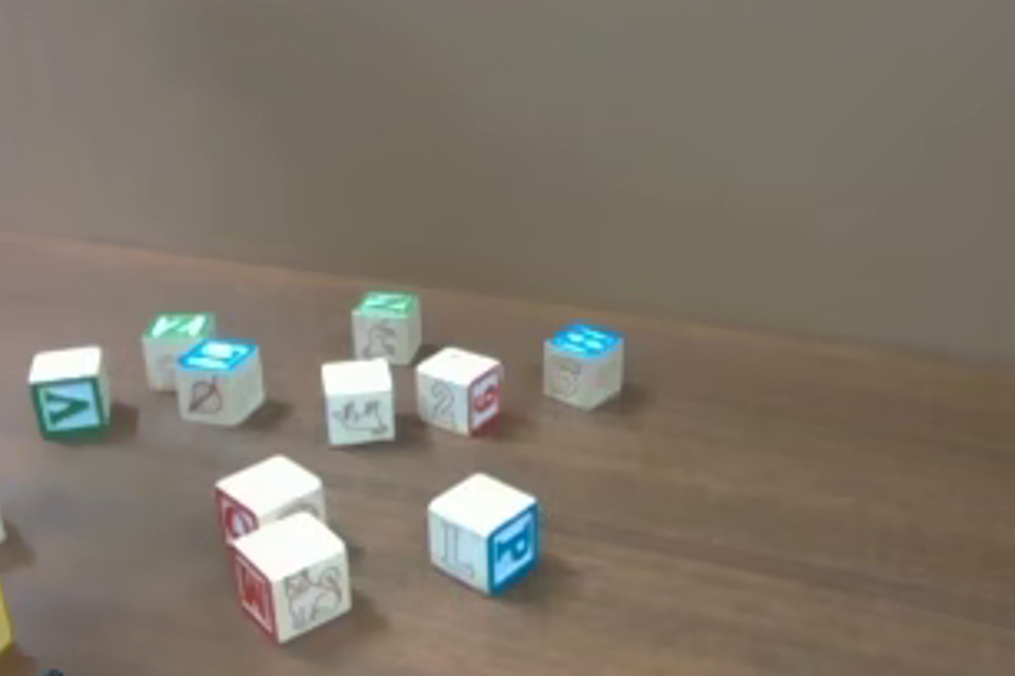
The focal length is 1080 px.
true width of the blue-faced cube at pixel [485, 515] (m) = 0.044
